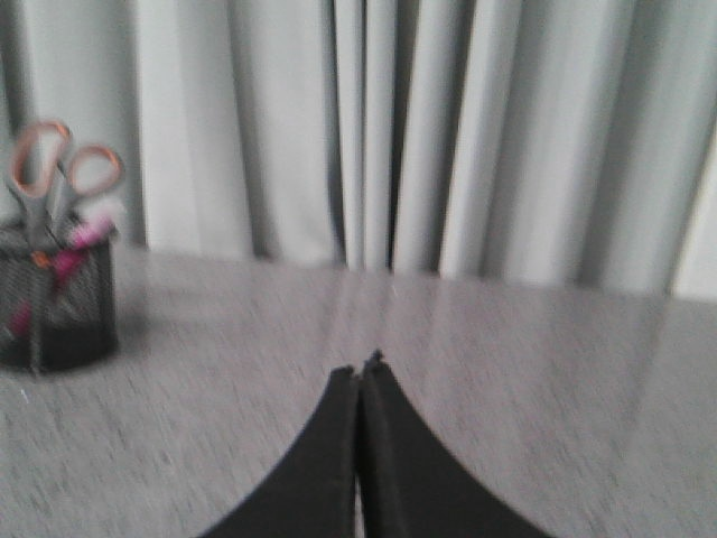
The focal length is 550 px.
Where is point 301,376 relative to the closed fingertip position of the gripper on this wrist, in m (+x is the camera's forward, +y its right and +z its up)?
(0.292, -0.046, -0.057)

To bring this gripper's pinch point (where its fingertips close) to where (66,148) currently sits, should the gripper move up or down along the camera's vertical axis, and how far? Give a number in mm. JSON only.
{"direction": "up", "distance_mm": 118}

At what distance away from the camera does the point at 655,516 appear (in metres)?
0.298

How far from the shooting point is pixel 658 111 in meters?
0.597

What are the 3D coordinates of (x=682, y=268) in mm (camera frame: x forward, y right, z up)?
(634, 367, -13)

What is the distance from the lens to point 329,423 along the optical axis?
0.288 ft

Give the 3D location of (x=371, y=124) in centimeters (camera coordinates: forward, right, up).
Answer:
(61.8, 1.0, 14.9)

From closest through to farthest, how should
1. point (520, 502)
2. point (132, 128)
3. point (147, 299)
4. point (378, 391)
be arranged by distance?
point (378, 391), point (520, 502), point (147, 299), point (132, 128)

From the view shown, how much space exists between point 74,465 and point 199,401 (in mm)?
84

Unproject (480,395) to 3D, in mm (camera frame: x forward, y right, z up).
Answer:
(403, 86, -101)

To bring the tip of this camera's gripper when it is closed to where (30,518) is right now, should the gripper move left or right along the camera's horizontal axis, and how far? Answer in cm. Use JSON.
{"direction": "left", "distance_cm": 16.0}

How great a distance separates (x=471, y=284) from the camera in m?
0.633

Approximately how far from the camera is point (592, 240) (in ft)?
2.162

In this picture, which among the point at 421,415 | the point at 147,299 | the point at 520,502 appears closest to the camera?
the point at 520,502

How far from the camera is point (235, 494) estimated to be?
28.9cm

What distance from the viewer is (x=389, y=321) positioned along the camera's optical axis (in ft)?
1.703

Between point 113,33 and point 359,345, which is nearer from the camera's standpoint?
point 359,345

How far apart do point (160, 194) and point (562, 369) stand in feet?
1.582

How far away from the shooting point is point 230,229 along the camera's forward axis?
0.664m

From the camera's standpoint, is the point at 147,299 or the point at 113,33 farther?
the point at 113,33

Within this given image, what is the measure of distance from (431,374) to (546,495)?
0.443ft

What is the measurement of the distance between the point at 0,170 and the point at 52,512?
0.530m

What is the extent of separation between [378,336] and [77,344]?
23.6 centimetres

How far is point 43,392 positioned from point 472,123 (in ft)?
1.533

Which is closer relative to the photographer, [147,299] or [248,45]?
[147,299]

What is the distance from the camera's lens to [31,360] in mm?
385

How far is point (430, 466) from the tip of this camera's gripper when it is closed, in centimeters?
4.3
